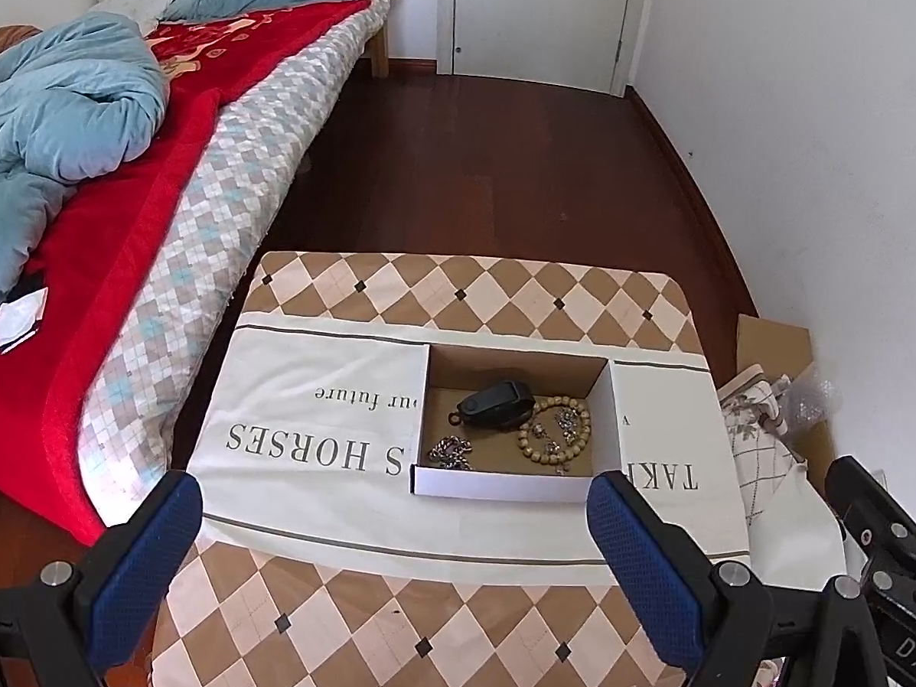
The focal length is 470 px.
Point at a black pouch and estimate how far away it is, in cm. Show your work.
Position in the image: (494, 405)
Edges: (463, 425), (532, 393)
Apparent size = sqrt((532 - 463)^2 + (425 - 393)^2) = 76 px
Actual size: about 7.2 cm
Depth = focal length * actual size / apparent size = 470 * 7.2 / 76 = 44.5 cm
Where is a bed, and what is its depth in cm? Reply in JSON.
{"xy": [145, 216], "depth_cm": 59.3}
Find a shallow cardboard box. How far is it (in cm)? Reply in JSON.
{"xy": [500, 485], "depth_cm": 36.9}
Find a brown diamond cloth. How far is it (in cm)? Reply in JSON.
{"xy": [389, 644], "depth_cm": 32.9}
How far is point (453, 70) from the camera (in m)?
2.001
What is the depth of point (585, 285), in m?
0.560
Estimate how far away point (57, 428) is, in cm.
40.5
